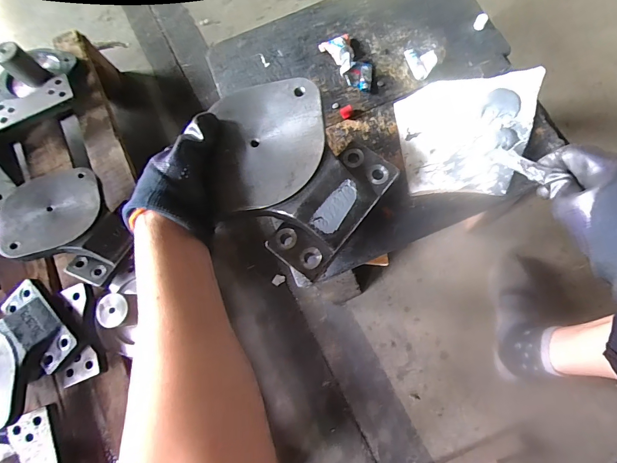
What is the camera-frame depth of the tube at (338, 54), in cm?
42.6
